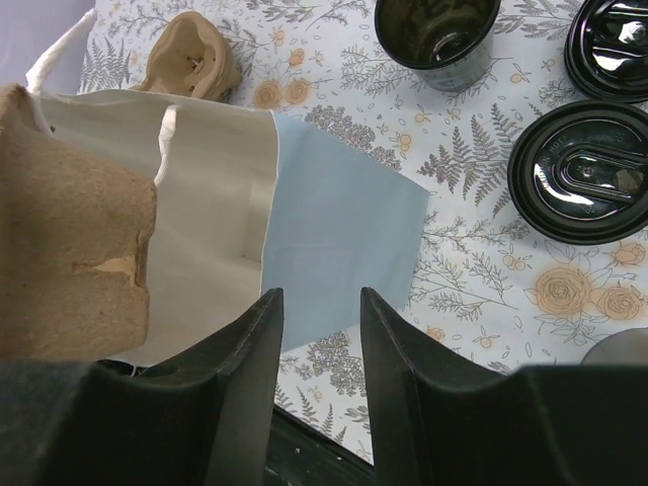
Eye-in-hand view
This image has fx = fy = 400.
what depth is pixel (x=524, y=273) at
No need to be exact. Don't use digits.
thirty-four centimetres
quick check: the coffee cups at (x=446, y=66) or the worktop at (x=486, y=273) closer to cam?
the coffee cups
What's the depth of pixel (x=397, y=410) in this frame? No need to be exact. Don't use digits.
seven centimetres
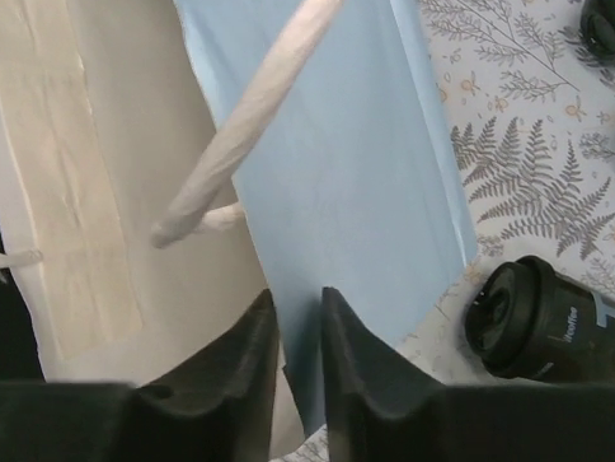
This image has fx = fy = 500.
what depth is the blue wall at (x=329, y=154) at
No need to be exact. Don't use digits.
eighteen centimetres
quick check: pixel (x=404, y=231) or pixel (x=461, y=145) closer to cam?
pixel (x=404, y=231)
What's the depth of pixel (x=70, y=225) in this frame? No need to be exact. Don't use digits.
twenty-two centimetres
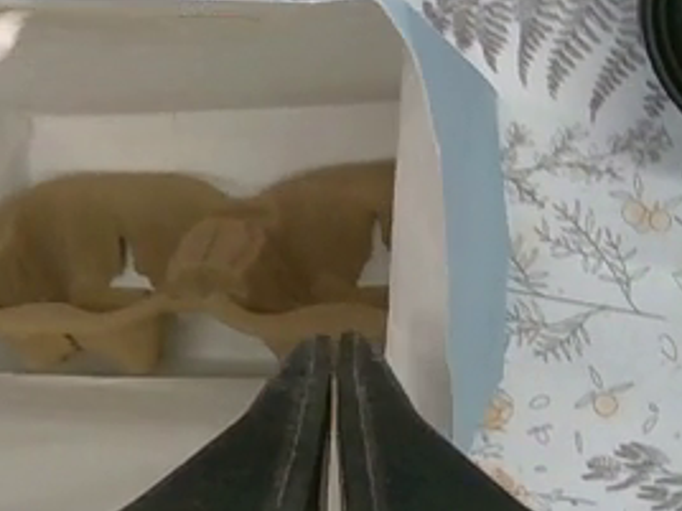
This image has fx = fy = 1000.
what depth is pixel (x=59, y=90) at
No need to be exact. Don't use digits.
thirty-eight centimetres
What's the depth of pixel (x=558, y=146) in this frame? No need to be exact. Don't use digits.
forty centimetres
